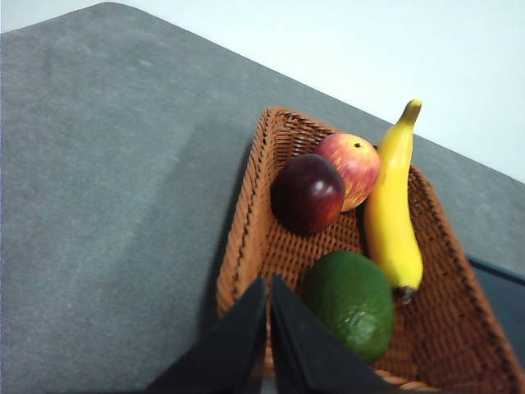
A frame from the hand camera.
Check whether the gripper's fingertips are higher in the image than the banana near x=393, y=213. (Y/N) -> N
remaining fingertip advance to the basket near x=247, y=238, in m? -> roughly 0.093 m
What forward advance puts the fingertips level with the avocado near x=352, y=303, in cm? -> roughly 7.9 cm
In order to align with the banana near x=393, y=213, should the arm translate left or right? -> right
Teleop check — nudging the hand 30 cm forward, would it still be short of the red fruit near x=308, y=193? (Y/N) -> N
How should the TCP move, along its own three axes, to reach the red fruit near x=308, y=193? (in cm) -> 3.1 cm to the right, 3.2 cm down and 17.9 cm forward
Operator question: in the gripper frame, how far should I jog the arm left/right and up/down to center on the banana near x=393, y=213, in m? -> 0.114 m to the right and 0.064 m down
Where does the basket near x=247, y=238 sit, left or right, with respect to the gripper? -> left
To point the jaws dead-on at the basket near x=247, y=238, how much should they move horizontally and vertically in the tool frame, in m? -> 0.014 m to the left and 0.029 m down
